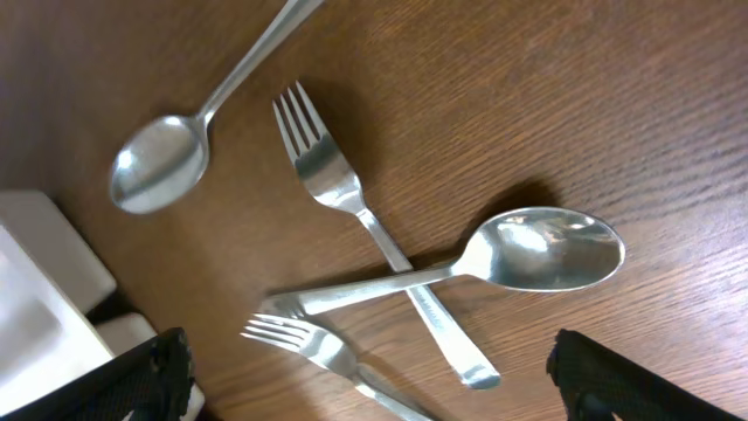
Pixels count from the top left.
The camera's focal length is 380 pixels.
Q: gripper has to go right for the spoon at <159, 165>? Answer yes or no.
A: no
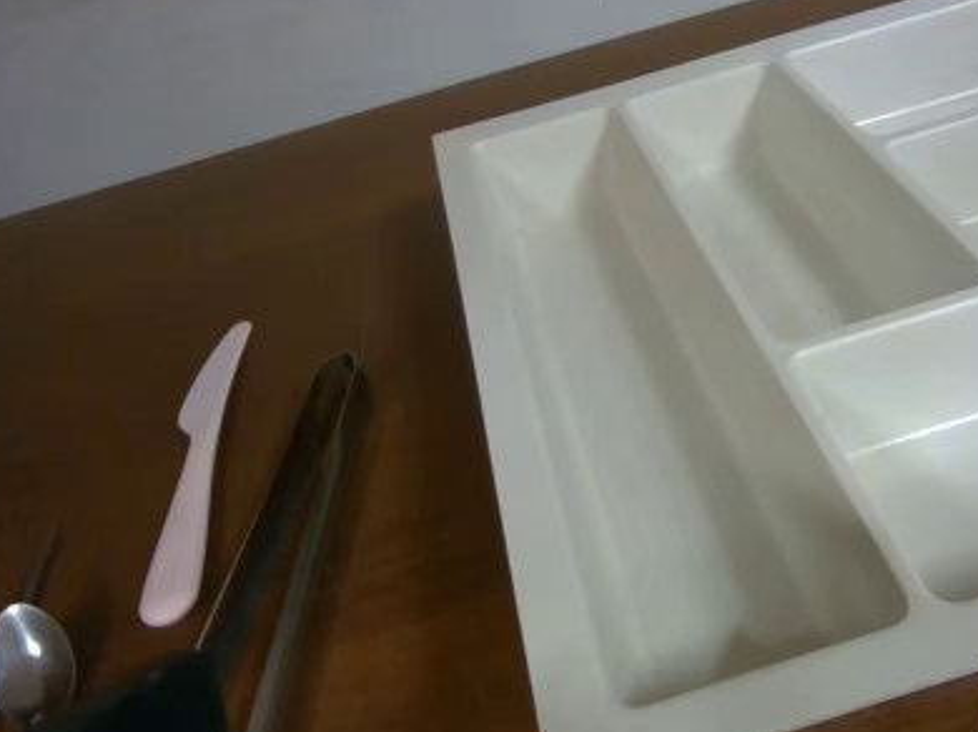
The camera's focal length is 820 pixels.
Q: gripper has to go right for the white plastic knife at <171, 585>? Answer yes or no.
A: no
